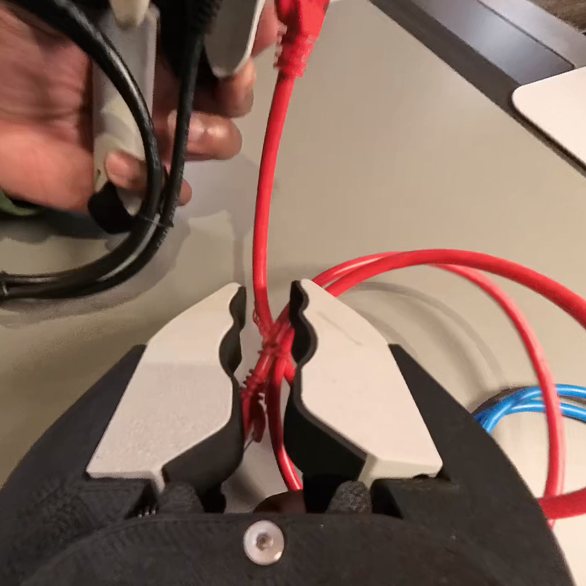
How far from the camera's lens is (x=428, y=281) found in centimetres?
22.3

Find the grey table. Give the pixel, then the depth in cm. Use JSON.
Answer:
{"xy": [413, 168], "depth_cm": 27.5}

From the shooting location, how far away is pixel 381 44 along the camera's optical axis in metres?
0.362

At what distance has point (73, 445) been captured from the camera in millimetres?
63

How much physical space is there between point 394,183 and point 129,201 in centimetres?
18.9

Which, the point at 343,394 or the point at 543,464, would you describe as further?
the point at 543,464

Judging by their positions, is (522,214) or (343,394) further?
(522,214)

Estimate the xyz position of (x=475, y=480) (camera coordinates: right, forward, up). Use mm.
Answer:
(33, 62, -35)

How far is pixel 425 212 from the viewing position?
0.253 meters

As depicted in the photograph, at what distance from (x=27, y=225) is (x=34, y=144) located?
0.071 meters

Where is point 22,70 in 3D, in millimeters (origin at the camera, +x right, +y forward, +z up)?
(-112, 138, 92)

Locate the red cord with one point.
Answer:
[265,190]

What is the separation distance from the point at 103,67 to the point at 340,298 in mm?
156

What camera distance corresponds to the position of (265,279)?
5.36 inches

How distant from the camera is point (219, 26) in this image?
146mm

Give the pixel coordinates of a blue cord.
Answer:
(565, 407)

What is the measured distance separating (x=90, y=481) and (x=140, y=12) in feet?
0.437

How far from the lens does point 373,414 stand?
0.074 m

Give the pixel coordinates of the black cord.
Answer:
[147, 151]

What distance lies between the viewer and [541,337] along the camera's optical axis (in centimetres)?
21.1

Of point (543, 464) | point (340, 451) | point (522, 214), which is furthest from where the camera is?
point (522, 214)
